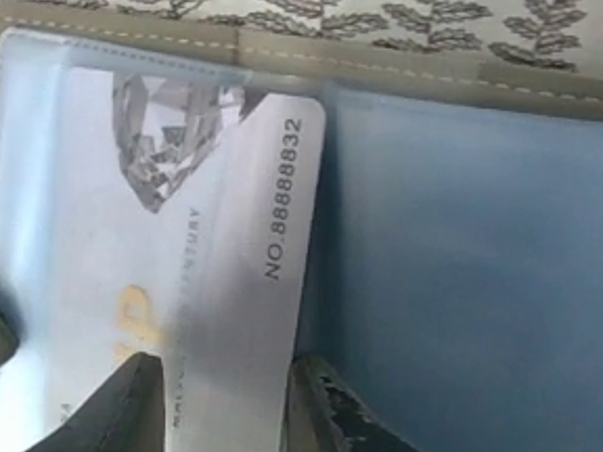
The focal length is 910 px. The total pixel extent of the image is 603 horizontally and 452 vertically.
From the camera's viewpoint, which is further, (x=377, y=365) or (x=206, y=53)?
(x=206, y=53)

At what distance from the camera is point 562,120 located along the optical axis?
12.0 cm

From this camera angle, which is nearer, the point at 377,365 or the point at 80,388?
the point at 377,365

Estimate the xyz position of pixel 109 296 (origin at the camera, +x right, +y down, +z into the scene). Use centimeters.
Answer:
(-3.3, 1.2, 15.5)

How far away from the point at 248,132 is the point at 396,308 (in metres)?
0.034

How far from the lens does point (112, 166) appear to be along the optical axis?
15.1cm

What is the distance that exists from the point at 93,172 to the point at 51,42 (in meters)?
0.028

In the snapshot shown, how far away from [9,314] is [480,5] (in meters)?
0.102

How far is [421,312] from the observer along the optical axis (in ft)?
0.424

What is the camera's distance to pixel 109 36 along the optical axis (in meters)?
0.164

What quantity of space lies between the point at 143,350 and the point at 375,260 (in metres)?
0.045

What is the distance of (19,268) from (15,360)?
1.9cm

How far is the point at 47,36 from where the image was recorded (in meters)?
0.166

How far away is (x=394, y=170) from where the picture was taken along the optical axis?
5.09 inches

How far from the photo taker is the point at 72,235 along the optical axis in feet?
0.521

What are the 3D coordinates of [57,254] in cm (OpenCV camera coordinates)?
(-4.4, 0.5, 16.1)

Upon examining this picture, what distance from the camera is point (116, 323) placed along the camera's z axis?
155 millimetres

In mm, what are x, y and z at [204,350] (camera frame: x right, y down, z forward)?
(-16, 20, 145)

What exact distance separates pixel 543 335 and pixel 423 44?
0.048m

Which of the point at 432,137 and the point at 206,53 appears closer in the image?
the point at 432,137

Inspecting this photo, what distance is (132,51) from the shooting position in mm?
158
